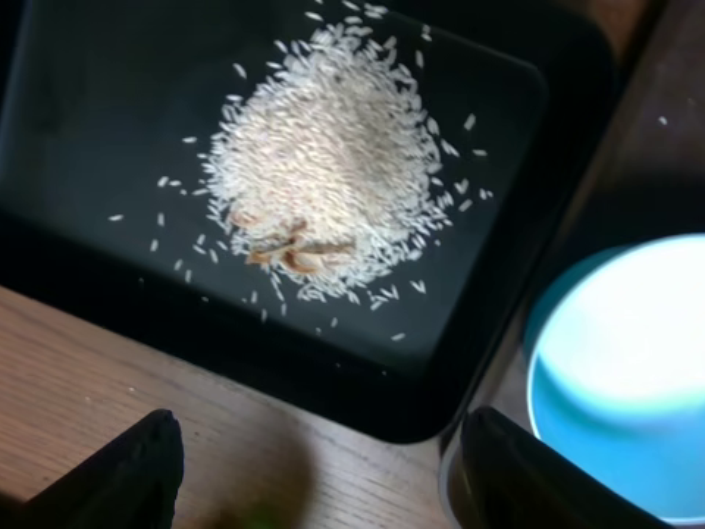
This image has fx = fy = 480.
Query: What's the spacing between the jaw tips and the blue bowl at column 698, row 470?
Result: The gap is 21.8 cm.
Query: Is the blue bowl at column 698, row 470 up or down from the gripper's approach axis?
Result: Move down.
